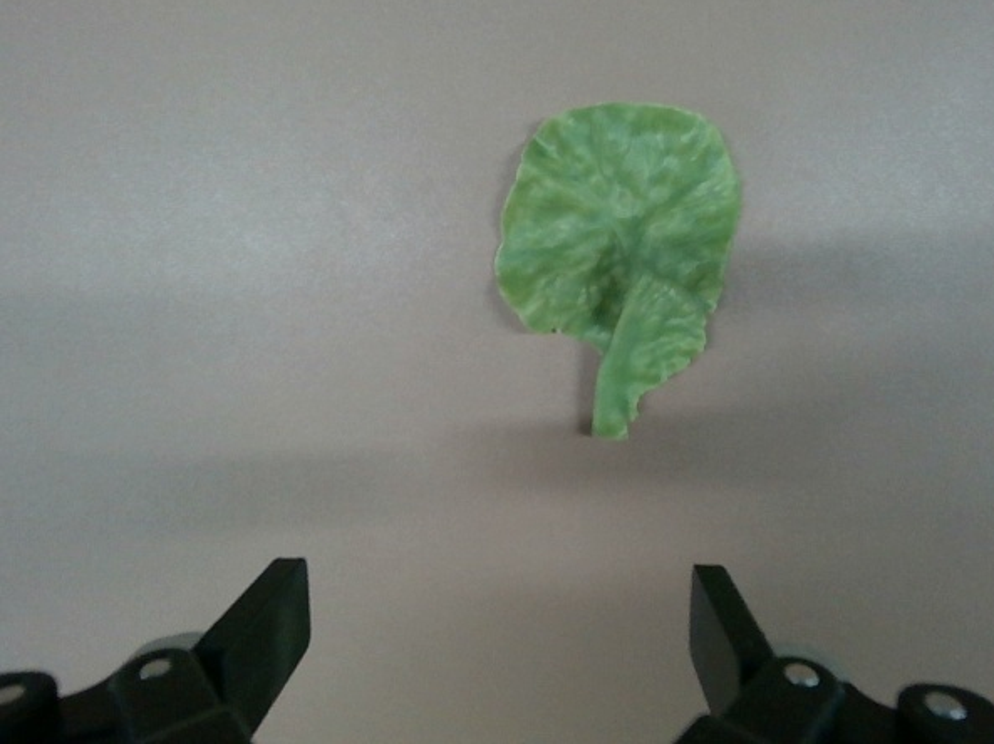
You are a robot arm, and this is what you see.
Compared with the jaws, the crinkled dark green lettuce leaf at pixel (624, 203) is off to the right.
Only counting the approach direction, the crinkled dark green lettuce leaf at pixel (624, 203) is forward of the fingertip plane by 0.14 meters.
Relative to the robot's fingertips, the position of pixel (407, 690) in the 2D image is lower.
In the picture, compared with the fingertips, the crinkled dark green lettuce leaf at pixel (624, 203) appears higher.
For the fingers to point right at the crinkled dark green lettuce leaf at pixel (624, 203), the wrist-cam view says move up.
